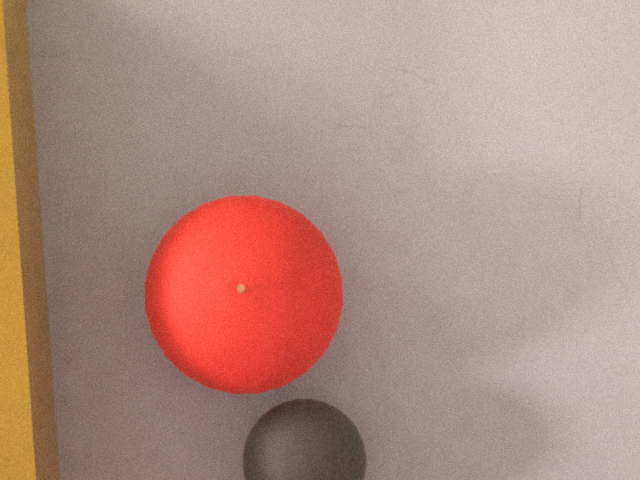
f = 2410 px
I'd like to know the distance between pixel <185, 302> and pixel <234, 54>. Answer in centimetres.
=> About 10.9 centimeters.
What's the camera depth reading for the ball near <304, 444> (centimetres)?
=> About 80.9 centimeters.
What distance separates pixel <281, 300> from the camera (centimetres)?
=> About 79.4 centimeters.
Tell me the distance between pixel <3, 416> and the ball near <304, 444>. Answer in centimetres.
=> About 10.3 centimeters.
